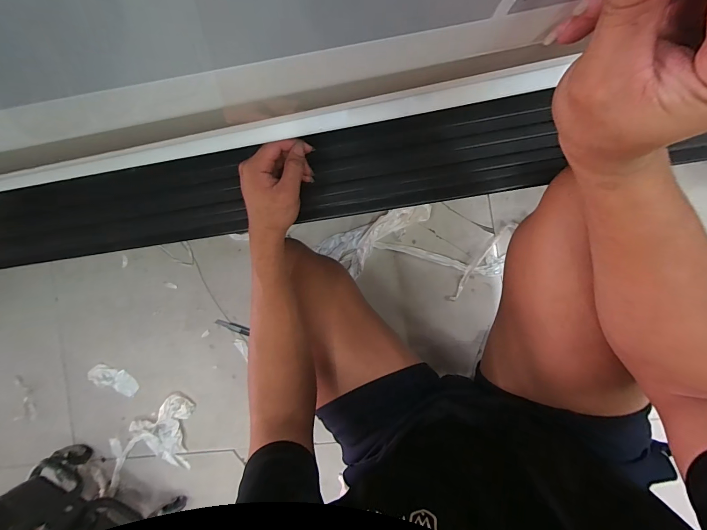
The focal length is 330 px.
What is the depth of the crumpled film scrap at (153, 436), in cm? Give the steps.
Opposite edges: (185, 394), (110, 495)
Physical size ≈ 35.0 cm
Size in pixels = √((185 - 110)² + (495 - 394)²) = 126 px
Depth = focal length × physical size / size in pixels = 330 × 35.0 / 126 = 91.7 cm
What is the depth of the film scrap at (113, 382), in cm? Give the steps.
Opposite edges: (89, 370), (139, 389)
Physical size ≈ 15.2 cm
Size in pixels = √((139 - 89)² + (389 - 370)²) = 53 px
Depth = focal length × physical size / size in pixels = 330 × 15.2 / 53 = 94.6 cm
